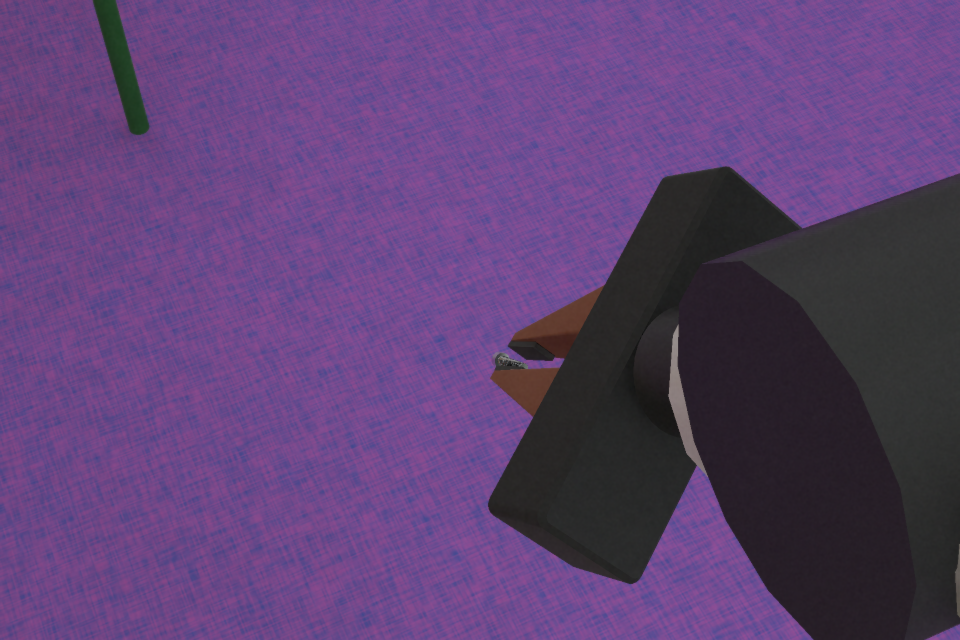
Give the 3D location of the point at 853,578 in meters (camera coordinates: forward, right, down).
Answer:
(0.289, 0.079, 0.055)

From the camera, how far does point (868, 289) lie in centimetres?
27.4

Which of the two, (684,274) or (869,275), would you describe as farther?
(684,274)

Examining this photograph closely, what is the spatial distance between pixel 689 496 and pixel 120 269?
775 millimetres

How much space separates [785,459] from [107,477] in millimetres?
1369

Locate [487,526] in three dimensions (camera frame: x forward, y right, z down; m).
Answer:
(1.534, 0.008, 0.233)

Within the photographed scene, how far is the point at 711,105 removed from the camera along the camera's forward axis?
193.2 cm

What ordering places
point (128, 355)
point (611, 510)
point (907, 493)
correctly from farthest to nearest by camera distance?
1. point (128, 355)
2. point (611, 510)
3. point (907, 493)

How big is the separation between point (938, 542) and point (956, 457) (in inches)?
0.67

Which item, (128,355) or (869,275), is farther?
(128,355)

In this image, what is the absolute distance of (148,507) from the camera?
1.54 metres

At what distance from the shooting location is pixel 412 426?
1.61m

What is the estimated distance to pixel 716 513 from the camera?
1.54 meters

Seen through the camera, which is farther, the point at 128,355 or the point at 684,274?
the point at 128,355

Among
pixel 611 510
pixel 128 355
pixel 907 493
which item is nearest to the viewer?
pixel 907 493

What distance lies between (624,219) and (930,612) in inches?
60.87

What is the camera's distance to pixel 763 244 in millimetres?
309

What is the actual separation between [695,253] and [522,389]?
88 millimetres

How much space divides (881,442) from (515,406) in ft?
4.50

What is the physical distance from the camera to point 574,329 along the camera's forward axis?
466 mm

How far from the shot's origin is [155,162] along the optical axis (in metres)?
1.86

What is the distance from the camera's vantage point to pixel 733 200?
1.400ft

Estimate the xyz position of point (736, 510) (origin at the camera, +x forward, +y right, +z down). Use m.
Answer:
(0.339, 0.064, 0.047)
